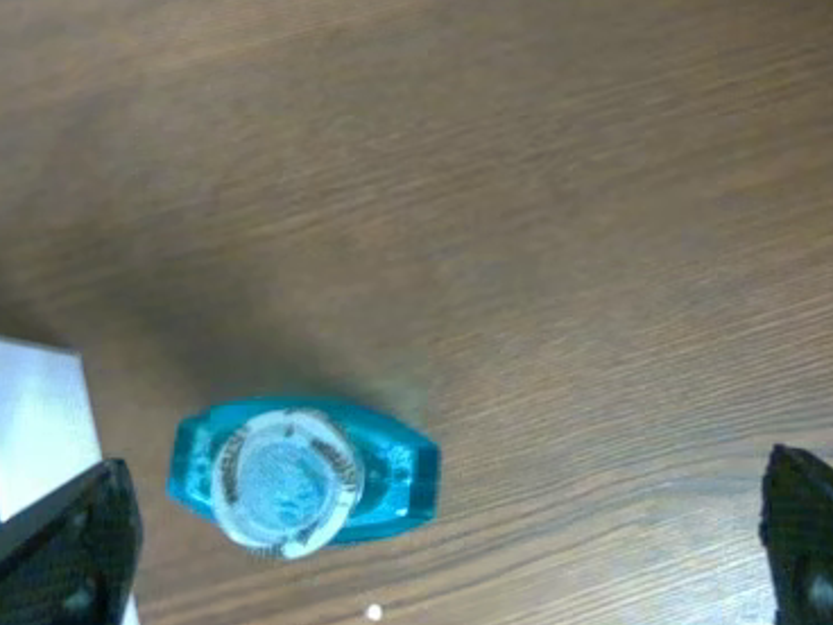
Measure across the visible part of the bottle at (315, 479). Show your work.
Real size ≈ 7.3 cm
Endpoints: (171, 470), (435, 487)
Apparent size = sqrt((435 - 171)^2 + (487 - 470)^2) = 265 px
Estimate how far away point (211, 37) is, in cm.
37.4
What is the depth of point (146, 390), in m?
0.33
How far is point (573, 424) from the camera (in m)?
0.34
